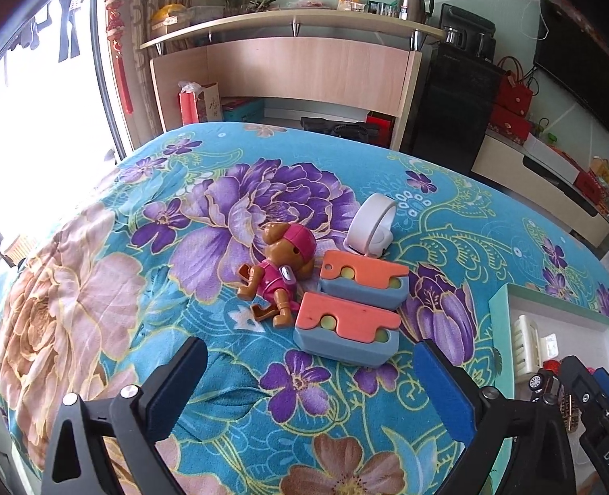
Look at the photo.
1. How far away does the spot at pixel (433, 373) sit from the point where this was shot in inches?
~3.2 inches
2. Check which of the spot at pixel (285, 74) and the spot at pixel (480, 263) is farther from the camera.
the spot at pixel (285, 74)
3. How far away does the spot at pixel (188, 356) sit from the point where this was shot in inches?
~3.5 inches
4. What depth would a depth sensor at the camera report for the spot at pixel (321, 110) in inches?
~56.5 inches
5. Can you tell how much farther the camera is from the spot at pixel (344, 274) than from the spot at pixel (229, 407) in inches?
~2.2 inches
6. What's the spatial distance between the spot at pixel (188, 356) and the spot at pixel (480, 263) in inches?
~10.6 inches
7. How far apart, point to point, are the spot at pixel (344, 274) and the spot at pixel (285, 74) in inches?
~56.4 inches
